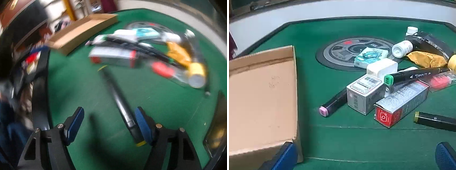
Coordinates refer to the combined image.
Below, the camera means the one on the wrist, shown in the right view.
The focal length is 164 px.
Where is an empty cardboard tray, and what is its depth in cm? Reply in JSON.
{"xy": [239, 100], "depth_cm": 23.7}
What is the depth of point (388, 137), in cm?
19.1
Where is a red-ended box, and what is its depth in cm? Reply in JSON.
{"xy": [401, 103], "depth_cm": 20.4}
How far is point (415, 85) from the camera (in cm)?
23.5
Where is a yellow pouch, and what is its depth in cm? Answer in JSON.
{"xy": [425, 59], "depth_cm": 32.4}
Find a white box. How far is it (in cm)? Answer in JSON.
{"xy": [363, 92], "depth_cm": 21.1}
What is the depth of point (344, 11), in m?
1.301
